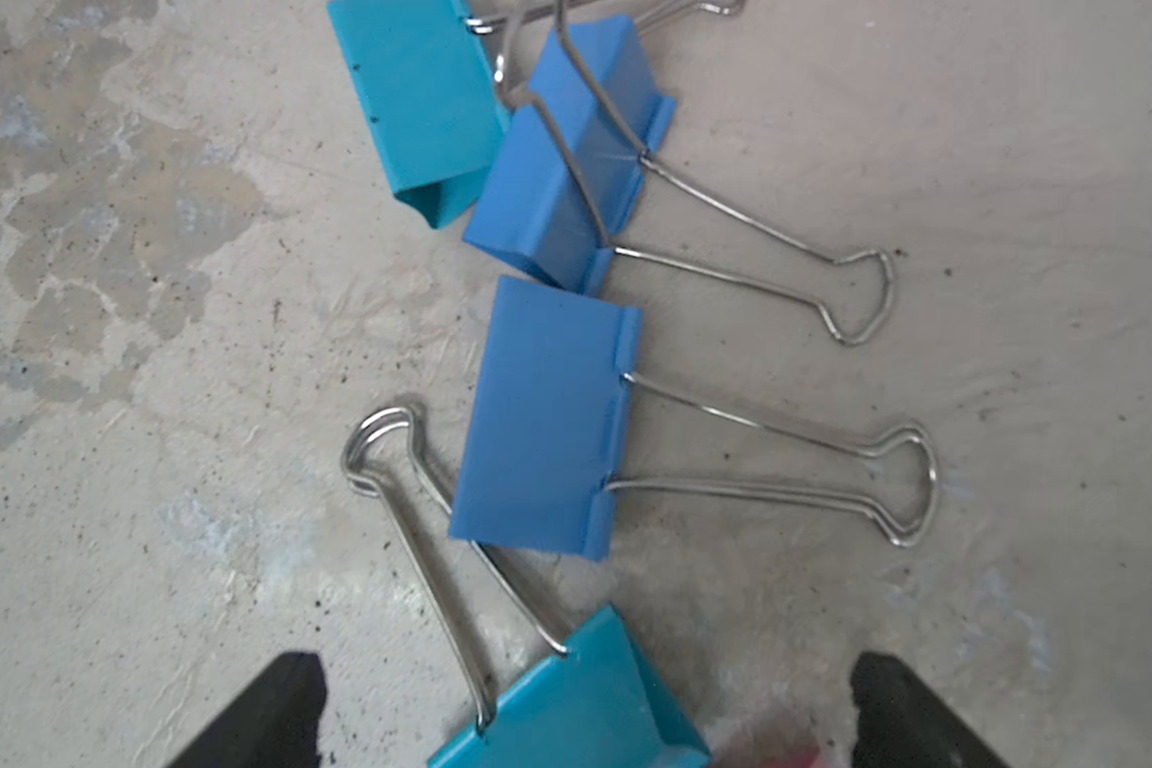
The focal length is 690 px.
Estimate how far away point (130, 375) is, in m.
0.183
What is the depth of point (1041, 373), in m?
0.143
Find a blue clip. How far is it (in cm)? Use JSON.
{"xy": [424, 80], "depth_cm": 15.9}
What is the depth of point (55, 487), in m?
0.181
